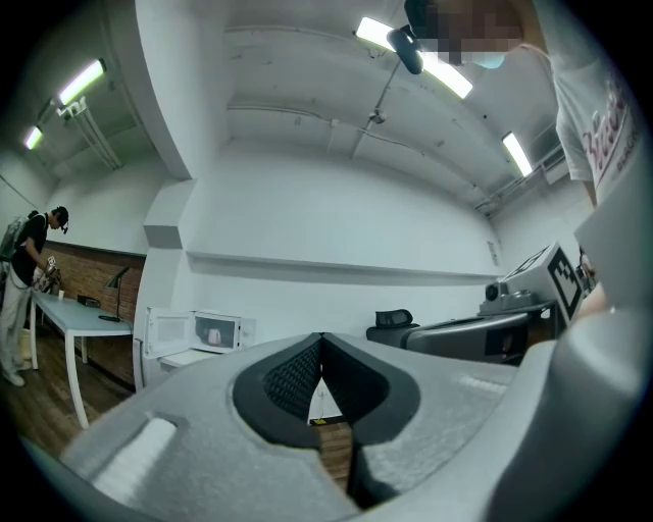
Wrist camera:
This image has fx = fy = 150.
From the camera, pixel (360, 151) is more distant than pixel (318, 179) by 0.28 m.
Straight-line distance, pixel (434, 250) to pixel (379, 265): 0.95 m.
The difference in camera distance, pixel (415, 188) minus pixel (224, 282), is 0.92 m.
The z-distance from the camera to pixel (296, 295) is 1.34 m.
Ranking pixel (434, 250) and pixel (379, 265) by depth, the farther comes out as pixel (434, 250).
A straight line from pixel (296, 295) to pixel (224, 282) would be 0.65 m long.
